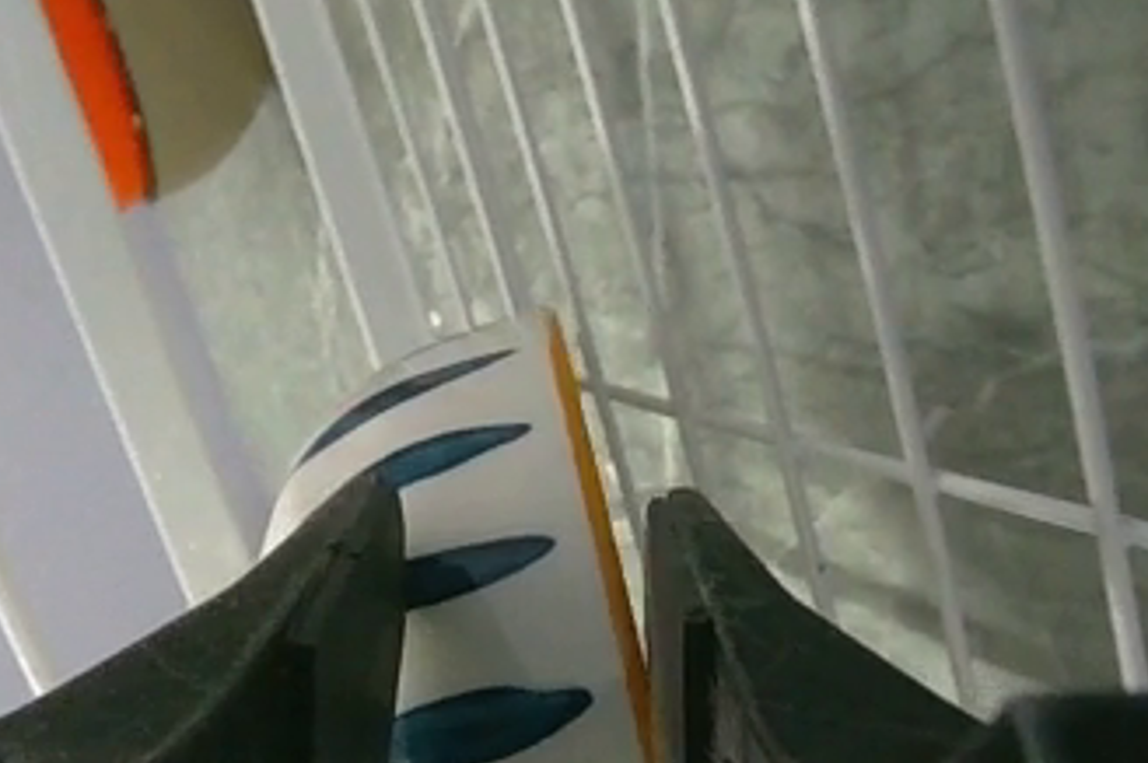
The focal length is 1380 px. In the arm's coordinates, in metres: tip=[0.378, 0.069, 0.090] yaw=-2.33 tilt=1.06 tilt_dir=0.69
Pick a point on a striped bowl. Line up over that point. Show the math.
Striped bowl: pixel (488, 740)
Spot straight below the gripper: (1097, 260)
Gap right in the image ≈ 0.012 m, ignoring height (the point only appears left of the landing spot because of the viewpoint)
Gap up in the image ≈ -0.019 m
Image right, in the arm's axes = (cos(yaw), sin(yaw)) = (cos(-2.33), sin(-2.33)) = (-0.688, -0.725)
Image up, in the arm's axes = (-sin(yaw), cos(yaw)) = (0.725, -0.688)
Move = gap right × image right + gap up × image up = 0.012 × (-0.688, -0.725) + (-0.019) × (0.725, -0.688) = (-0.022, 0.004) m
Target = tip + move = (0.378, 0.069) + (-0.022, 0.004) = (0.356, 0.073) m
Distance to move = √((-0.022)² + 0.004²) = 0.022 m
Already lined up (within 0.02 m)? 0.022 ≥ 0.02, so no
